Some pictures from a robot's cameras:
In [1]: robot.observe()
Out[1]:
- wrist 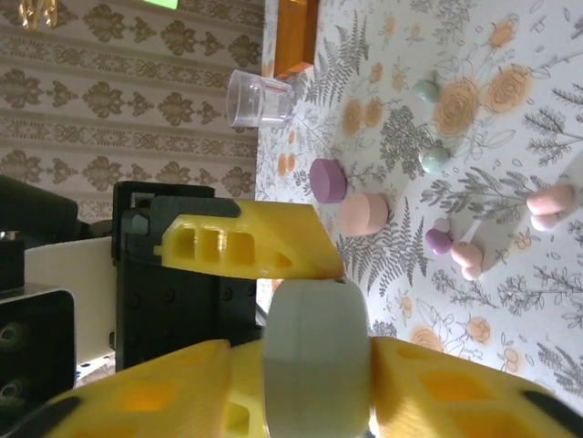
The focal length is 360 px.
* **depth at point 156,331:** 0.152 metres
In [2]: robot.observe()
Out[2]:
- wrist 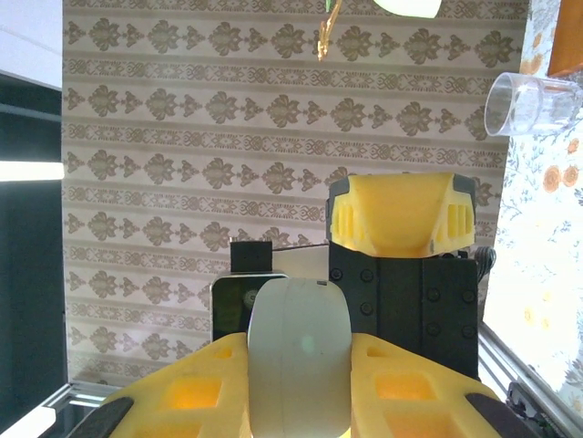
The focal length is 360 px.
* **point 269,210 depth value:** 0.784 metres
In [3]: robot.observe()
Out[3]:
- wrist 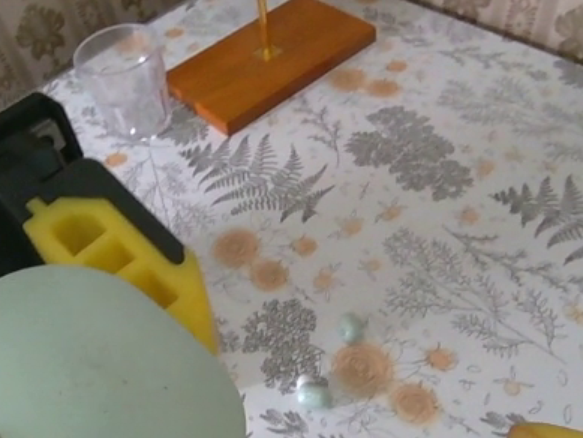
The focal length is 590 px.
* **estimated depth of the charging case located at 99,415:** 0.094 metres
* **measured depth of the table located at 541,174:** 0.513 metres
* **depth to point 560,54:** 0.629 metres
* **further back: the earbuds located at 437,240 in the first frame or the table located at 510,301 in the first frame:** the earbuds
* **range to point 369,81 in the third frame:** 0.617 metres
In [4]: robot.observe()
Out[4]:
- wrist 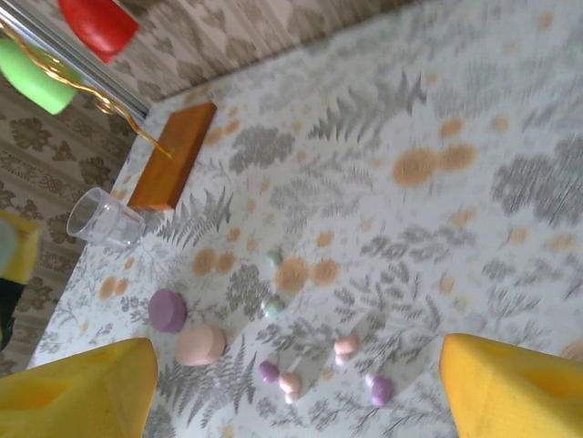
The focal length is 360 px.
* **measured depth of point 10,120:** 0.670 metres
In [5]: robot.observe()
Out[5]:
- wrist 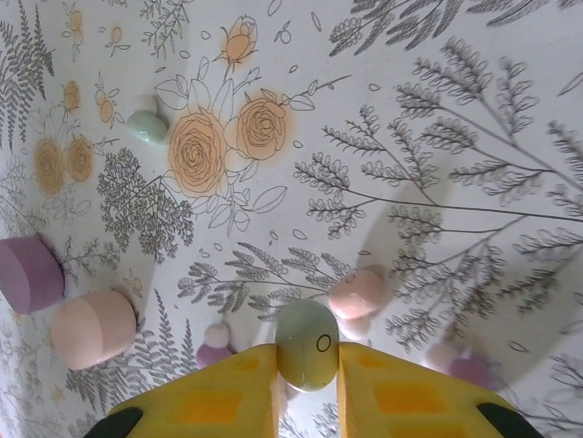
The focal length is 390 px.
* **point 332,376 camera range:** 0.088 metres
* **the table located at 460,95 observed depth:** 0.122 metres
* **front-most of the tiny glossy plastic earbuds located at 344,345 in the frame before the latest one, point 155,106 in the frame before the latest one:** the tiny glossy plastic earbuds located at 344,345 in the frame before the latest one
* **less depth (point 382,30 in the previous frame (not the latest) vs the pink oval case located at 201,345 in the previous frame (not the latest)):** the pink oval case located at 201,345 in the previous frame (not the latest)
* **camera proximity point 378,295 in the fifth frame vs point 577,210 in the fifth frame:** point 577,210 in the fifth frame
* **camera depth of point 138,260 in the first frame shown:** 0.138 metres
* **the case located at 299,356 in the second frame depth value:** 0.085 metres
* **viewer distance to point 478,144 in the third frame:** 0.543 metres
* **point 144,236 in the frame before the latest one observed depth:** 0.589 metres
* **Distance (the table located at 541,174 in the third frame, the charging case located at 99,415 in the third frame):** 0.490 metres
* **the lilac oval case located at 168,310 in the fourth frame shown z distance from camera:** 0.438 metres
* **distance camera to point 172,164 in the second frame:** 0.796 metres
